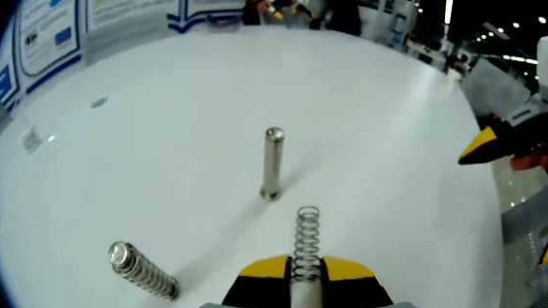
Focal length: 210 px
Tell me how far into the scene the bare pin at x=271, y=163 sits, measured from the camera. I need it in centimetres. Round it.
Estimated at 13 centimetres.
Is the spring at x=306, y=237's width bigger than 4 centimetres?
No
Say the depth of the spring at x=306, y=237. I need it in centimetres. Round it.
14 centimetres, roughly.
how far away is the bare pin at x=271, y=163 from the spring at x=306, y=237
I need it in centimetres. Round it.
Best guess: 6 centimetres.
